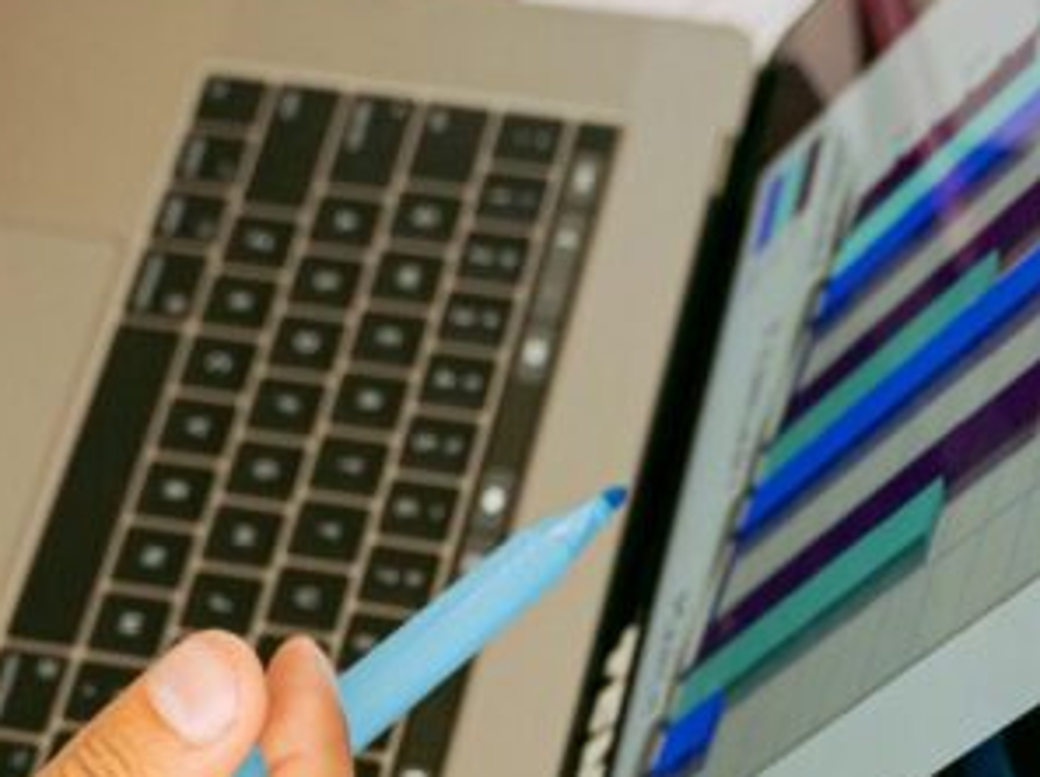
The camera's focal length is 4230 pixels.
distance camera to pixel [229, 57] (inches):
51
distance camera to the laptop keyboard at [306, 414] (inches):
48
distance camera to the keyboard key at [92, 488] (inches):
48
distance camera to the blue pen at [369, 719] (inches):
39
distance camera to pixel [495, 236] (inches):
49
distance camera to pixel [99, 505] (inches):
47
